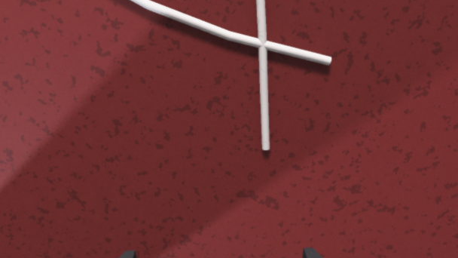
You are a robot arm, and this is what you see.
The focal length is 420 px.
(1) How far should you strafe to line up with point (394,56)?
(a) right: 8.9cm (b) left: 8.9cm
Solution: (a)
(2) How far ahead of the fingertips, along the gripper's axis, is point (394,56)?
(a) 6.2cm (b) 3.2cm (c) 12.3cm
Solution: (c)
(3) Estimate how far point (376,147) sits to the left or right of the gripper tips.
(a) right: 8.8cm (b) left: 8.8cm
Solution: (a)
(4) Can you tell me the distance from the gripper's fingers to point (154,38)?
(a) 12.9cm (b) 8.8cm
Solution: (a)
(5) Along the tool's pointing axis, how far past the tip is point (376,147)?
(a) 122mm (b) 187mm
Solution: (a)
